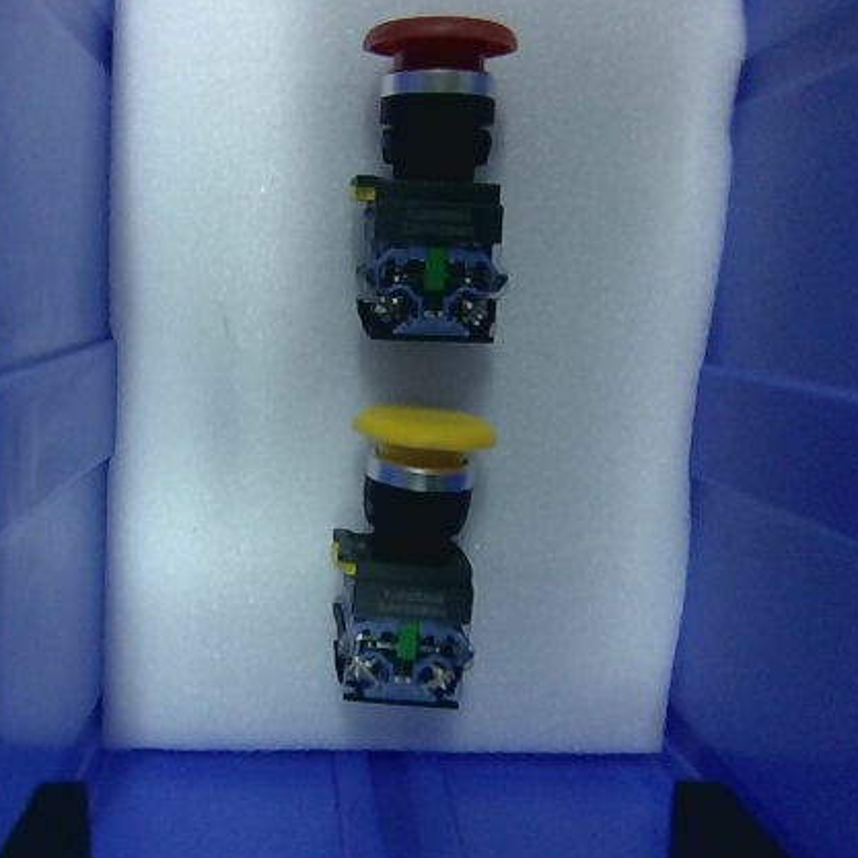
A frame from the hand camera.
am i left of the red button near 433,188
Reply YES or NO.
YES
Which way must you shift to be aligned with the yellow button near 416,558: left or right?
My answer: right.
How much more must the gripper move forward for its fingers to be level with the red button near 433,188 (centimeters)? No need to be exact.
9 centimeters in the pointing direction.
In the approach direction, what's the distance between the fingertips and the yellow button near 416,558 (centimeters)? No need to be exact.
10 centimeters.
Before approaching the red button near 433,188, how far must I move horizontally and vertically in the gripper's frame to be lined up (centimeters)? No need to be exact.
Move 2 centimeters to the right and 11 centimeters up.
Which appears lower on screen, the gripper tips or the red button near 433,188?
The gripper tips are lower in the frame.
